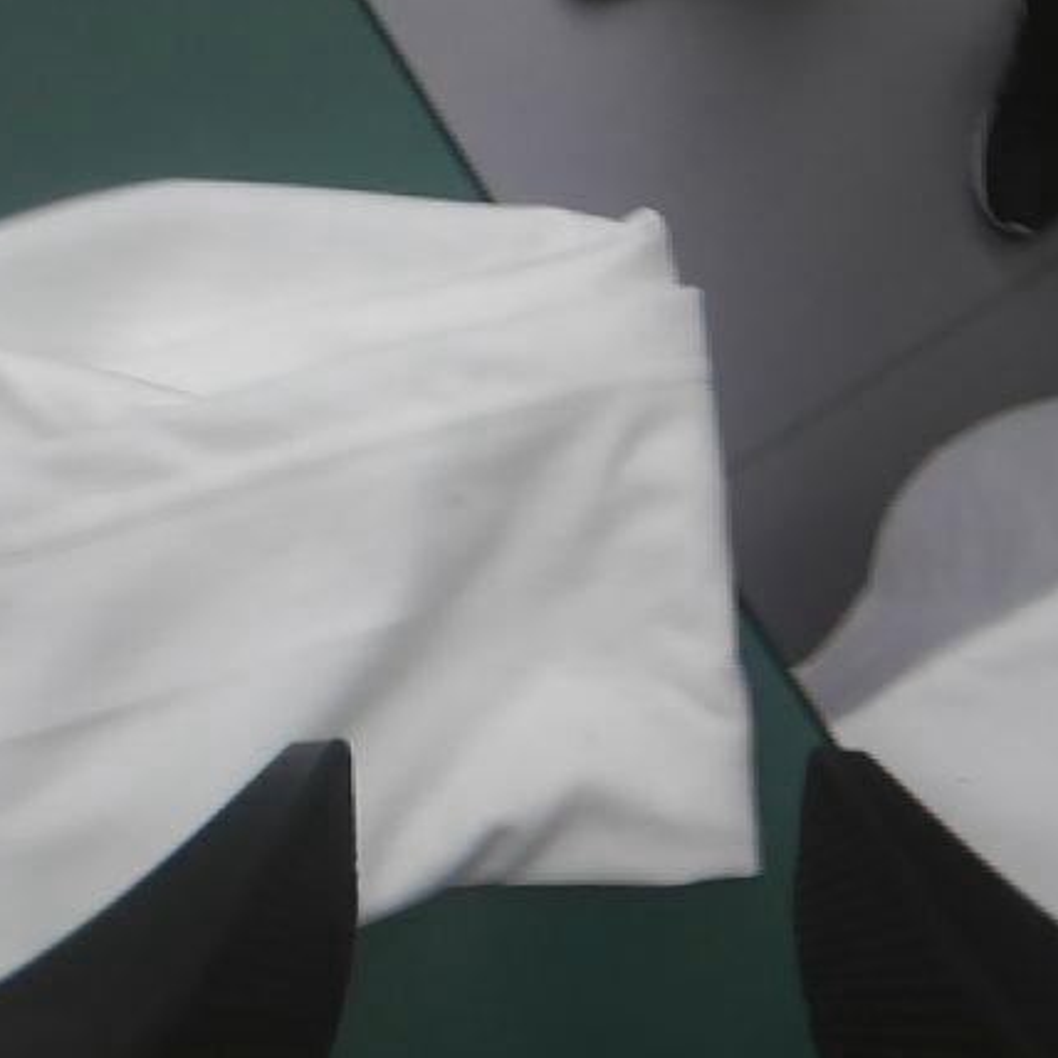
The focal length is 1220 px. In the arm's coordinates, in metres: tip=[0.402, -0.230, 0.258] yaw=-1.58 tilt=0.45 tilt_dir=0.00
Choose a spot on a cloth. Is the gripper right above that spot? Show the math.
Cloth: at (174, 483)
Going straight down, the gripper lands at: (566, 711)
Gap right in the image ≈ -0.094 m
Gap up in the image ≈ 0.052 m
Image right, in the arm's axes = (cos(yaw), sin(yaw)) = (cos(-1.58), sin(-1.58)) = (-0.009, -1.000)
Image up, in the arm's axes = (-sin(yaw), cos(yaw)) = (1.000, -0.009)
Move = gap right · image right + gap up · image up = -0.094 · (-0.009, -1.000) + 0.052 · (1.000, -0.009) = (0.053, 0.094) m
Goal = tip + move = (0.402, -0.230) + (0.053, 0.094) = (0.455, -0.136) m
Length of the move = √(0.053² + 0.094²) = 0.108 m
Lined up (within 0.02 m)? 0.108 ≥ 0.02, so no
